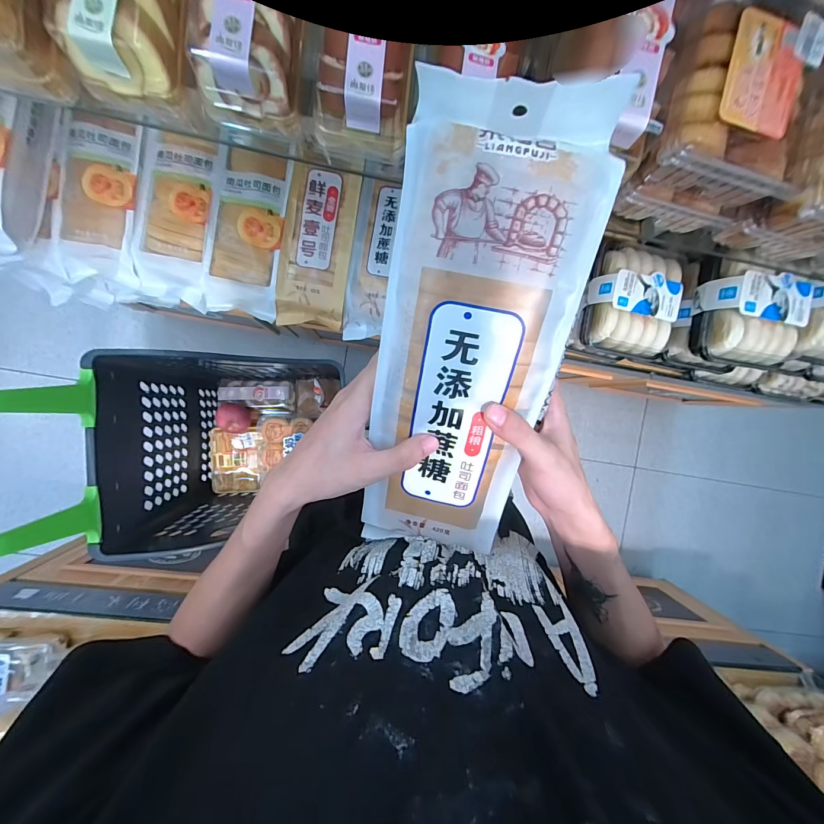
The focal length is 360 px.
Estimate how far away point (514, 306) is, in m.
0.23
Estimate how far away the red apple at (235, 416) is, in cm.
97.2
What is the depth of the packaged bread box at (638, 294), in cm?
67.6
